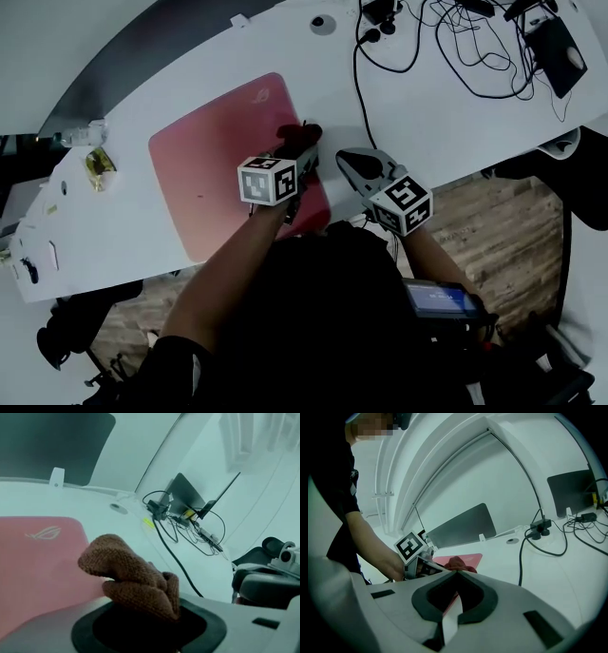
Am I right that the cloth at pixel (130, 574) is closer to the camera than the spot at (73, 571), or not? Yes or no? Yes
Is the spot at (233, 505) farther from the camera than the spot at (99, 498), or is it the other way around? spot at (233, 505)
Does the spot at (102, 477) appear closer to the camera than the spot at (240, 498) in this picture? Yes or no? Yes
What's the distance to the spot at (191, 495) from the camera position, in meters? 0.833
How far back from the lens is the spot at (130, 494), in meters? 0.393
